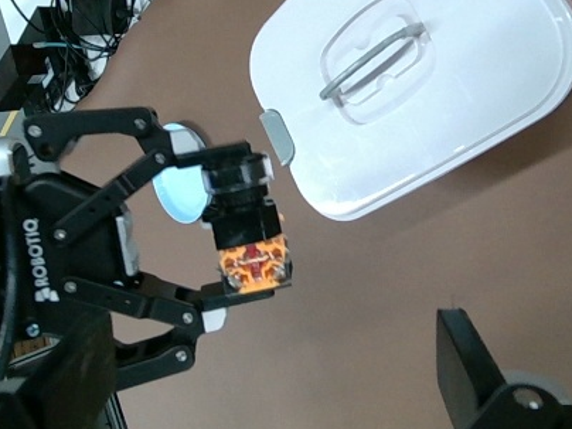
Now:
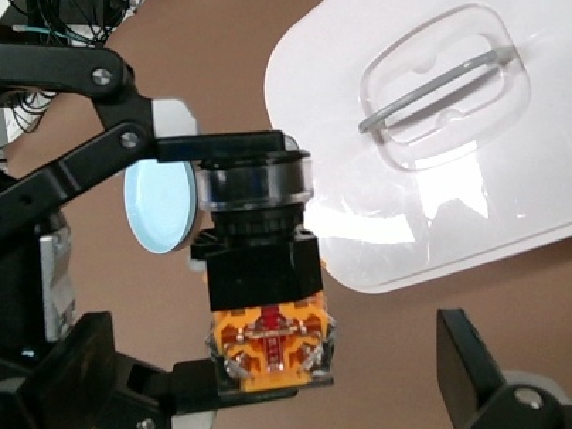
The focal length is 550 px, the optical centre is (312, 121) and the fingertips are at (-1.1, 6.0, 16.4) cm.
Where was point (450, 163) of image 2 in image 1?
[389, 115]
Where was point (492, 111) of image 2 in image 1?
[413, 72]
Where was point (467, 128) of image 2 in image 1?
[398, 87]
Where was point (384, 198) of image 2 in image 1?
[347, 147]
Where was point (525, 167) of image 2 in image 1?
[439, 111]
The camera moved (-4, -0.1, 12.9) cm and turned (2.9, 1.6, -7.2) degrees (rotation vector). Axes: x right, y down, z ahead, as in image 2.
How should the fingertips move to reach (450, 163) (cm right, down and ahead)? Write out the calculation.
Same point in image 1: (389, 115)
Lens distortion: small
Without the rotation = (389, 115) rotated by (-2.9, -1.6, 7.2) degrees = (372, 151)
Shift in x = 372 - 450 = -78 px
Pixels from centre = 372 - 312 = 60 px
Depth = (focal length * move right - pixels from centre * move ahead) / shift = (550 * (-4) - 60 * 12.9) / (-78) = (-2200 - 774) / (-78) = -2974 / (-78) = 38.1 cm
Right of the camera = (x - centre x) * depth / focal length = (450 - 312) * 38.1 / 550 = 9.6 cm
Down from the camera = (y - centre y) * depth / focal length = (163 - 121) * 38.1 / 550 = 2.9 cm
From the fingertips = (right, down, depth) - fingertips = (9.6, 2.9, 38.1) - (-1.1, 6.0, 16.4) = (10.7, -3.1, 21.7) cm
Between the fingers? no
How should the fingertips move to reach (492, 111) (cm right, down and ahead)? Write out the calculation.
Same point in image 1: (413, 72)
Lens distortion: small
Without the rotation = (413, 72) rotated by (-2.9, -1.6, 7.2) degrees = (401, 112)
Shift in x = 401 - 492 = -91 px
Pixels from centre = 401 - 312 = 89 px
Depth = (focal length * move right - pixels from centre * move ahead) / shift = (550 * (-4) - 89 * 12.9) / (-91) = (-2200 - 1148.1) / (-91) = -3348.1 / (-91) = 36.8 cm
Right of the camera = (x - centre x) * depth / focal length = (492 - 312) * 36.8 / 550 = 12.0 cm
Down from the camera = (y - centre y) * depth / focal length = (111 - 121) * 36.8 / 550 = -0.7 cm
From the fingertips = (right, down, depth) - fingertips = (12.0, -0.7, 36.8) - (-1.1, 6.0, 16.4) = (13.1, -6.7, 20.4) cm
Between the fingers? no
